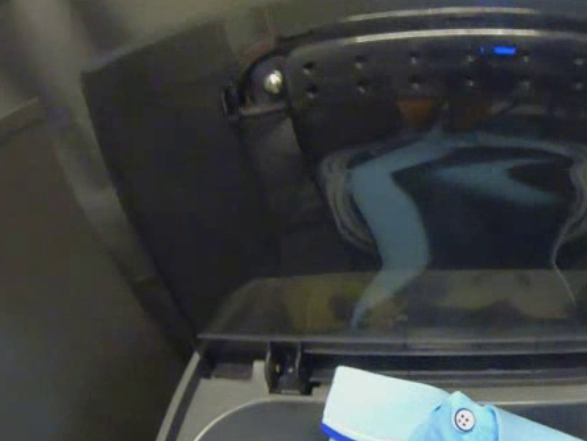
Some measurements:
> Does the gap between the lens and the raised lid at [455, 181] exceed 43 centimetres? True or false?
false
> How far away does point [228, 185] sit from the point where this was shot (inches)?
roughly 8.4 inches
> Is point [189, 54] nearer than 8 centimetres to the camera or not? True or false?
false
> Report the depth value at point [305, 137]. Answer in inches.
roughly 7.4 inches
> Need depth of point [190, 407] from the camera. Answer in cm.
roughly 25.8 centimetres
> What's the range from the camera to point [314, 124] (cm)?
roughly 18.2 centimetres
